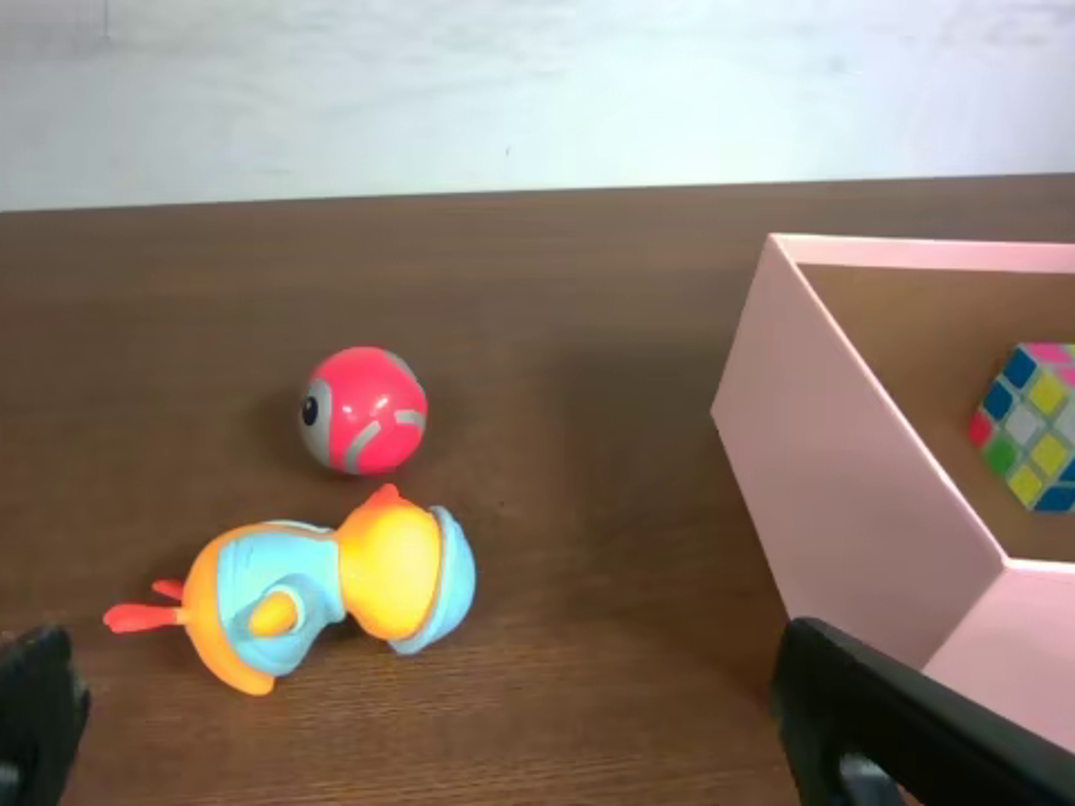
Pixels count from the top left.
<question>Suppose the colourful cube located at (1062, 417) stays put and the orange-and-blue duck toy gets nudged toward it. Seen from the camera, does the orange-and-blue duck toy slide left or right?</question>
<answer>Right.</answer>
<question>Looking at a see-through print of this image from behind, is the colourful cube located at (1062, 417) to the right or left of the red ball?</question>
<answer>Left.</answer>
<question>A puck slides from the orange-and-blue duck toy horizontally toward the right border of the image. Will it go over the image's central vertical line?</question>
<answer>Yes.</answer>
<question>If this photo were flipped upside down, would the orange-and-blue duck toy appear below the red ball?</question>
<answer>No.</answer>
